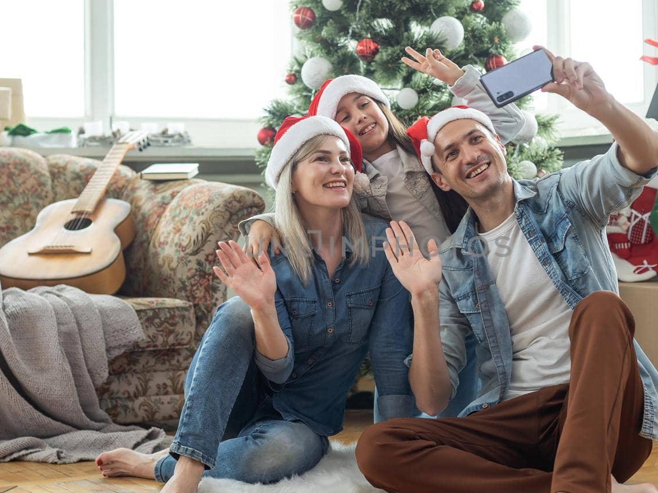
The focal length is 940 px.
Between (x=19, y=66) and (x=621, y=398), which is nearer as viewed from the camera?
(x=621, y=398)

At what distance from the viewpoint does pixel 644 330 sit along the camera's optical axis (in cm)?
258

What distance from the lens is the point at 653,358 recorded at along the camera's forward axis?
8.32ft

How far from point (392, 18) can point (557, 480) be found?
1959 mm

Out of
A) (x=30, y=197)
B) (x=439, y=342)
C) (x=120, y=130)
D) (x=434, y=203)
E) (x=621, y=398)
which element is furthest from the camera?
(x=120, y=130)

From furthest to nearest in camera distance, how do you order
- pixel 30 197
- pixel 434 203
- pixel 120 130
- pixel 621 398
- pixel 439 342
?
pixel 120 130
pixel 30 197
pixel 434 203
pixel 439 342
pixel 621 398

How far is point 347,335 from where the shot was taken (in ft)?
6.08

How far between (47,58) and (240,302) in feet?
8.17

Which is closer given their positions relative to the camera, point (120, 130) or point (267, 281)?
point (267, 281)

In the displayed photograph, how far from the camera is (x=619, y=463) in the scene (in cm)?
156

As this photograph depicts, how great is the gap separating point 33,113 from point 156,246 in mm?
1371

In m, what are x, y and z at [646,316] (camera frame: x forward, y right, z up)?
(2.57, 0.88, -0.19)

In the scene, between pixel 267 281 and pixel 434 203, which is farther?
pixel 434 203

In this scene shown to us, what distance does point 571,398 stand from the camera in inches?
54.4

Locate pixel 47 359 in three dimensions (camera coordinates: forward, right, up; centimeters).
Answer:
(232, -68, -28)

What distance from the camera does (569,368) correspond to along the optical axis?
1611mm

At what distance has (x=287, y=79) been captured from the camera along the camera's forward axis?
3115mm

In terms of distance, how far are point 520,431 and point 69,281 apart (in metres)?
1.47

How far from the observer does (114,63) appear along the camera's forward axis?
397cm

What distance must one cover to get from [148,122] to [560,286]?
2658 millimetres

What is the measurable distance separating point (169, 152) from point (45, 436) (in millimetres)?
1641

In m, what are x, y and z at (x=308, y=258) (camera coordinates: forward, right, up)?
(1.84, -0.04, -0.02)

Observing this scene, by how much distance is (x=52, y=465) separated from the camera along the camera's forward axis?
2.14m
